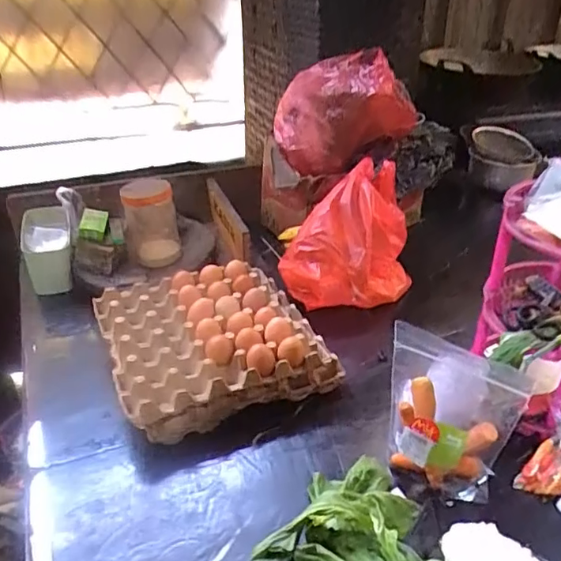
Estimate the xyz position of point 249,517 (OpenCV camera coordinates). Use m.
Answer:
(-0.038, 0.291, 0.649)

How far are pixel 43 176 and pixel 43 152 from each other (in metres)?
0.108

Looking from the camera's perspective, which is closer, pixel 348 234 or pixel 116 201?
pixel 348 234

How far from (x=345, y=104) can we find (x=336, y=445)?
0.622m

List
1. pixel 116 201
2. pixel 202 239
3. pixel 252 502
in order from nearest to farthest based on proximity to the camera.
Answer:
pixel 252 502, pixel 116 201, pixel 202 239

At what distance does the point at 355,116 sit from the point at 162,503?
74.5 cm

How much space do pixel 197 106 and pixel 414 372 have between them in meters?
1.448

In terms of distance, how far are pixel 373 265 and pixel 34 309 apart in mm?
656

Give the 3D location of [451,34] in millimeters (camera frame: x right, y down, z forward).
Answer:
(599, -862, 1854)

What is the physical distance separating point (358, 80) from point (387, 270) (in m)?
0.369

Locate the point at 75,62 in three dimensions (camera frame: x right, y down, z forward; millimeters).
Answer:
(-745, -794, 1923)

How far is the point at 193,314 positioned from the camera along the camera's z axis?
0.847 meters

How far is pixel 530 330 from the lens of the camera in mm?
696

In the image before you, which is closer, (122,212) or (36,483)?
(36,483)

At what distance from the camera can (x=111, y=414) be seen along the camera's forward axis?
77.4 cm

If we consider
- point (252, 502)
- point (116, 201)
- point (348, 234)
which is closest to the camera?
point (252, 502)

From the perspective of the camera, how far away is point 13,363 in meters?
1.599

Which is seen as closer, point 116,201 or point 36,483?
point 36,483

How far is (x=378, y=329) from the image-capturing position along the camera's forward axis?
955mm

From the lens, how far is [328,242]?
0.950 meters

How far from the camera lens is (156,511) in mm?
643

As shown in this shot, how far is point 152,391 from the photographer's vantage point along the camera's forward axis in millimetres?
730

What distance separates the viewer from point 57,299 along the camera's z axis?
103.5 cm
